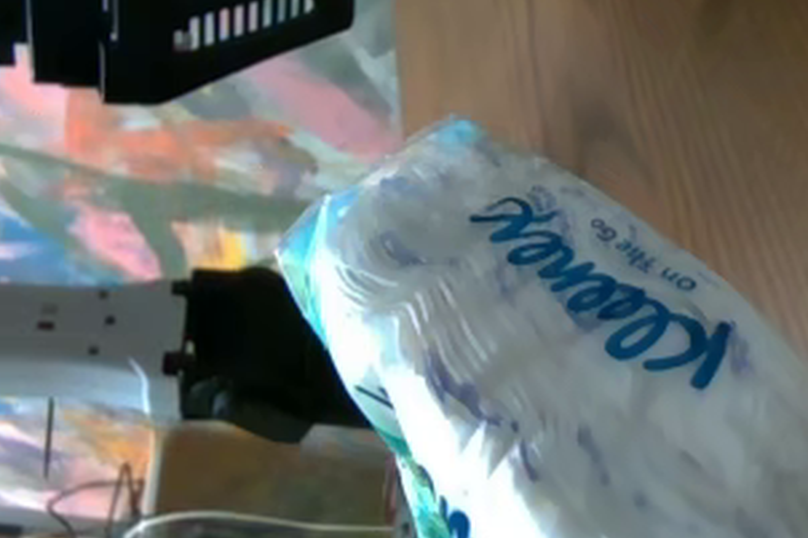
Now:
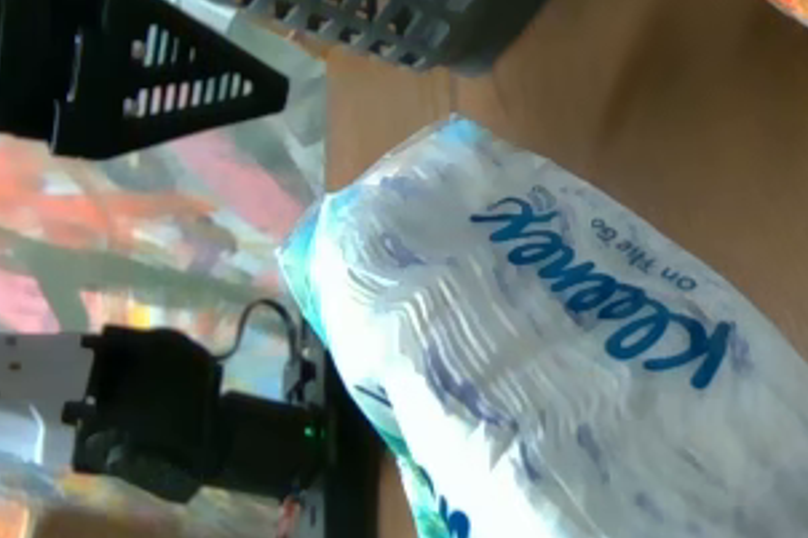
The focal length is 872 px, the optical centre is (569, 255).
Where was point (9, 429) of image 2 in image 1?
[113, 384]
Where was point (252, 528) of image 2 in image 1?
[365, 439]
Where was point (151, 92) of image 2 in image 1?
[203, 20]
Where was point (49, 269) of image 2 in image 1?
[139, 204]
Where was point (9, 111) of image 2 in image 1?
[50, 58]
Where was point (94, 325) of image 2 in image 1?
[188, 261]
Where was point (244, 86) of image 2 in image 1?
[305, 3]
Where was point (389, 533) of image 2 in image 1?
hidden
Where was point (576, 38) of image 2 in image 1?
out of view
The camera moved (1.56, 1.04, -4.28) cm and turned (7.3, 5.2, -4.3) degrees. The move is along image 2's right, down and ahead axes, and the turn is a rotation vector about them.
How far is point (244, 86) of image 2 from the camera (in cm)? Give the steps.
Match in image 1: (305, 3)
Lens distortion: small
With the camera's turn undone = (305, 3) rotated by (-7.3, -5.2, 4.3) degrees = (241, 92)
Parallax in y = 92 - 86 = 6 px, too small to triangulate
Depth by eye ≈ 34.2 cm
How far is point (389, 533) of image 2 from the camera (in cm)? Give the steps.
Match in image 1: hidden, so can't triangulate
Depth by eye ≈ 51.0 cm
